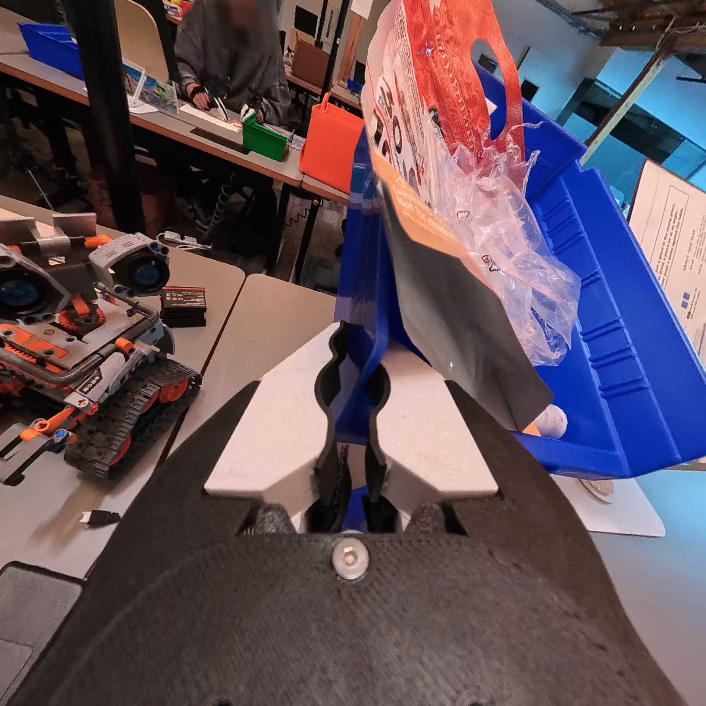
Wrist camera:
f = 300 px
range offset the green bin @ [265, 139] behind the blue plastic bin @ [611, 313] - 46.8 inches
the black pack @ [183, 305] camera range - 15.5 inches
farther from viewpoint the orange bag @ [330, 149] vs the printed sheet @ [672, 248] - the orange bag
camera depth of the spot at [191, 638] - 1.6 inches
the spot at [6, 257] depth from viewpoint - 6.3 inches
